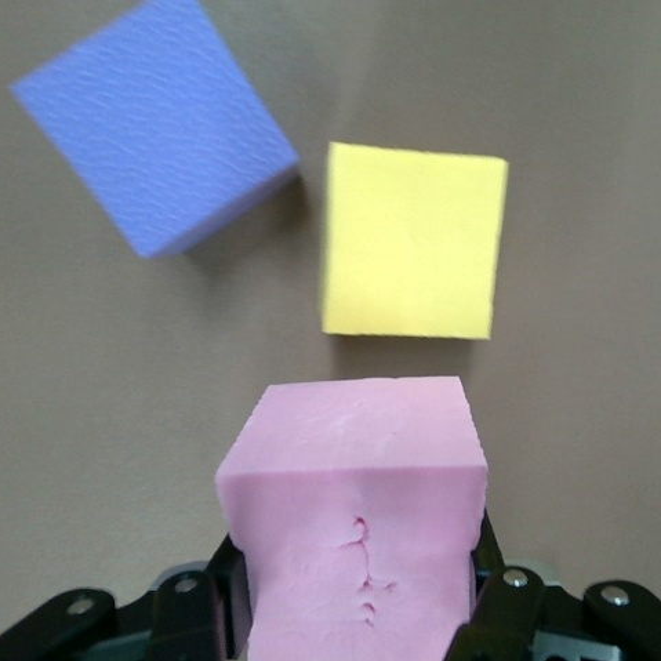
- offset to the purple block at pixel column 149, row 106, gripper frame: left by 7 centimetres, up by 13 centimetres, forward by 1 centimetre
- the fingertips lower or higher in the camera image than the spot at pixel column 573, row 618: higher
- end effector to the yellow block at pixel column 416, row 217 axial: 2 centimetres
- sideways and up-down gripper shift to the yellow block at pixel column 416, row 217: right by 2 centimetres, up by 10 centimetres
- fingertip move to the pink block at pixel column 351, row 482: left by 0 centimetres, up by 3 centimetres, back by 4 centimetres
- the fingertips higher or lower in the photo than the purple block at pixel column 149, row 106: lower
